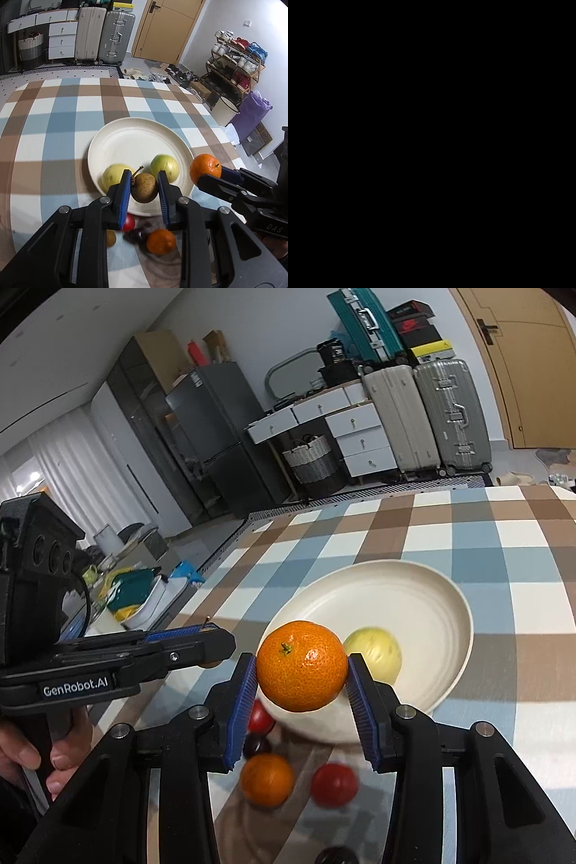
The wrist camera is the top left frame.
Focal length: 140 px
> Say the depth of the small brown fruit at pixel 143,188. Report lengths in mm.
Depth: 115 mm.
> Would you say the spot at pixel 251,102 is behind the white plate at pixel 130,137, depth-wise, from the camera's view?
yes
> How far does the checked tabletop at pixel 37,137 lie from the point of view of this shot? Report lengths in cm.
The checked tabletop at pixel 37,137 sits about 26.4 cm away.
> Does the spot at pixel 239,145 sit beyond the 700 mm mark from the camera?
yes
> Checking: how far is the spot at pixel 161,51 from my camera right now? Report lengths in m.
Somewhere near 2.703 m.
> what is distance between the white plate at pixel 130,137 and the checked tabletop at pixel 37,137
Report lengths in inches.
Somewhere around 9.6 in.
